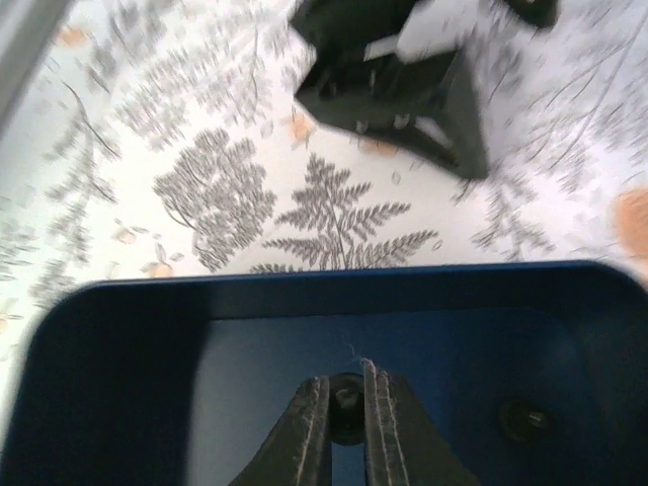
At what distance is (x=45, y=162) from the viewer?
22.5 centimetres

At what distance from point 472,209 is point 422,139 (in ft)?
0.13

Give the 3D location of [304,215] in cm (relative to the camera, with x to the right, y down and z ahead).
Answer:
(-0.9, -1.3, 20.3)

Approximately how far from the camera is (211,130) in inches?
8.91

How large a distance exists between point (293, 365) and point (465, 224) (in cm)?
9.8

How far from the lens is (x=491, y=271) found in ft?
0.42

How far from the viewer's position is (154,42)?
0.26m

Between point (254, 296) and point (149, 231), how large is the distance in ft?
0.28

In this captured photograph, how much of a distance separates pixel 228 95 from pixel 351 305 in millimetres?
139

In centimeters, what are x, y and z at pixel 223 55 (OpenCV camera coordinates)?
(-5.6, -10.6, 24.8)

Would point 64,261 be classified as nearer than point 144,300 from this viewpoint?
No

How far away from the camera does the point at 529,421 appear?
5.66 inches

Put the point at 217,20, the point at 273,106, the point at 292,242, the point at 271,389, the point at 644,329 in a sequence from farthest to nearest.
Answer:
1. the point at 217,20
2. the point at 273,106
3. the point at 292,242
4. the point at 271,389
5. the point at 644,329

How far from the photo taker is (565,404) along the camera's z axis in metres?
0.16

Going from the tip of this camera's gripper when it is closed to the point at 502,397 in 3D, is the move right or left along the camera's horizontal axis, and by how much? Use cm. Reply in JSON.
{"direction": "right", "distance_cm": 6.1}

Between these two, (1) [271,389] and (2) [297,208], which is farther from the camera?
(2) [297,208]

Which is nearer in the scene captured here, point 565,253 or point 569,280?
point 569,280

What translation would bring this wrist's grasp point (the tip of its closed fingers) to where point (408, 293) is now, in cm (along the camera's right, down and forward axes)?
(2.2, -1.8, 5.3)

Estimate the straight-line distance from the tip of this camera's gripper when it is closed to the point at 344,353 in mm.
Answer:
78

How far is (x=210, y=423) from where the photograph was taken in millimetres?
166

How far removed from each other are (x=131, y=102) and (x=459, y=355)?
209mm

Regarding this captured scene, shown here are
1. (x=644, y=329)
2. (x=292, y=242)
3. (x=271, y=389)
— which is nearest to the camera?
(x=644, y=329)

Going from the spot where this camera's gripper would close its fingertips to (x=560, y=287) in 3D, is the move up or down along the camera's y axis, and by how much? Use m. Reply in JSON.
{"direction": "up", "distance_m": 0.020}

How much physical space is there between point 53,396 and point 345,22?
6.07 inches

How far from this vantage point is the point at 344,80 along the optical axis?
16.1 cm

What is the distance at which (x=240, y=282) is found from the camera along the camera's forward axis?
132 mm

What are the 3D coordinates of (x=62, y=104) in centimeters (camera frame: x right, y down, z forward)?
(-14.1, -7.5, 24.1)
